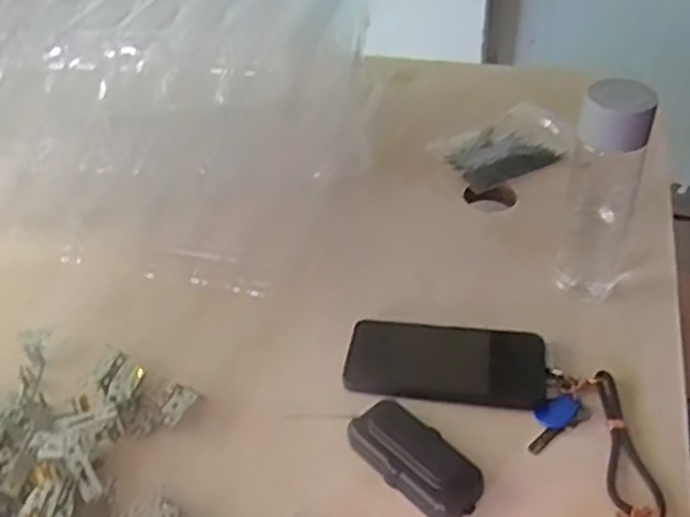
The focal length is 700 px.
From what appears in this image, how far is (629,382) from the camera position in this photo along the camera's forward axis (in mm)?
582

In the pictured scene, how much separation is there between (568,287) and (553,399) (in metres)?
0.135

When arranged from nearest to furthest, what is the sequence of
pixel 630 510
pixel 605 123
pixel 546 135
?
pixel 630 510 < pixel 605 123 < pixel 546 135

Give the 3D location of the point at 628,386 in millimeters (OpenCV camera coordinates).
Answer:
(234, 106, 580)

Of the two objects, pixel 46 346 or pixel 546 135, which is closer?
pixel 46 346

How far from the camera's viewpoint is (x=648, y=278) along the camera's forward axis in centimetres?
66.7

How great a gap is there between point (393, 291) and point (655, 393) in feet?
0.780

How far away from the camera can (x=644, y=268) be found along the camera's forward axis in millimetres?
671

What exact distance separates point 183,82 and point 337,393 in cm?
29.0

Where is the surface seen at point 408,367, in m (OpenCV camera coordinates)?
(0.055, 0.095, 0.612)

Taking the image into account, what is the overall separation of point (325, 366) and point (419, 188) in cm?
26.2

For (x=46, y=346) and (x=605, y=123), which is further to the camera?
(x=46, y=346)

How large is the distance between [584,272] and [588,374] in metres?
0.114

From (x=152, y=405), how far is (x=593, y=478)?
353mm

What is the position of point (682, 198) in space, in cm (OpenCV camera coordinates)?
(107.7, -19.2, 223.6)

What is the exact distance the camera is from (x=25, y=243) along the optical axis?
63.8 centimetres

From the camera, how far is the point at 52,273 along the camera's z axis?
639mm

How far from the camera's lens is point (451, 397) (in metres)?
0.587

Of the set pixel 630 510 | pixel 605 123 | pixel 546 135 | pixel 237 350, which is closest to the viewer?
pixel 630 510

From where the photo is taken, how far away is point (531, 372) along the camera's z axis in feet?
1.937

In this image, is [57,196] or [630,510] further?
[57,196]

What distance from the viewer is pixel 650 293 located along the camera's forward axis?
0.656 meters

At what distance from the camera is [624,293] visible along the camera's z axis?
0.659 m
